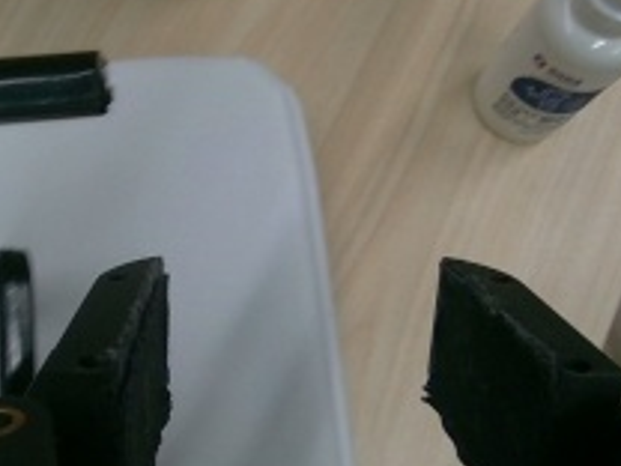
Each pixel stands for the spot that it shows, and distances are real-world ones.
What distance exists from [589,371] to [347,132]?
15.1cm

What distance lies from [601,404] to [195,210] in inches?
4.82

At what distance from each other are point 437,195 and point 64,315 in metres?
0.121

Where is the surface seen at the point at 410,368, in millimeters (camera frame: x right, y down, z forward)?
(30, 41, 199)

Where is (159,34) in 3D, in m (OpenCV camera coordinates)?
(-0.051, -0.066, 0.217)

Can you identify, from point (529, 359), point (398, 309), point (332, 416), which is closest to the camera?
point (529, 359)

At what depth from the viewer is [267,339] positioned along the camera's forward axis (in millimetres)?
170

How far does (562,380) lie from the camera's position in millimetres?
74

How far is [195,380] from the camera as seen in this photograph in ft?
0.540

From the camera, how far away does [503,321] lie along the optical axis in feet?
0.282

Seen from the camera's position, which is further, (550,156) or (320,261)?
(550,156)

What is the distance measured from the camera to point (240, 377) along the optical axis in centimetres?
16.6

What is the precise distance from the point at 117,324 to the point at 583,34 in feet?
0.468

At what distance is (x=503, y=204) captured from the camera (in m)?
0.216

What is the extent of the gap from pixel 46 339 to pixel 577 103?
0.160 m

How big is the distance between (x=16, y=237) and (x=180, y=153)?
50mm

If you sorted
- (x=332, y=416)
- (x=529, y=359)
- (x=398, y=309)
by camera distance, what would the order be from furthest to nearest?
(x=398, y=309) > (x=332, y=416) > (x=529, y=359)

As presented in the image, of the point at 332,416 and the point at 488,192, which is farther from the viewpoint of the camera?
the point at 488,192

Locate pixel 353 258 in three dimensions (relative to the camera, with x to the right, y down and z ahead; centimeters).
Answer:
(1.3, 0.8, 20.5)

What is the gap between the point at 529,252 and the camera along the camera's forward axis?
0.699ft

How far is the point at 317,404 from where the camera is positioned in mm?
168

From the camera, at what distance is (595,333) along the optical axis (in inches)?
8.23
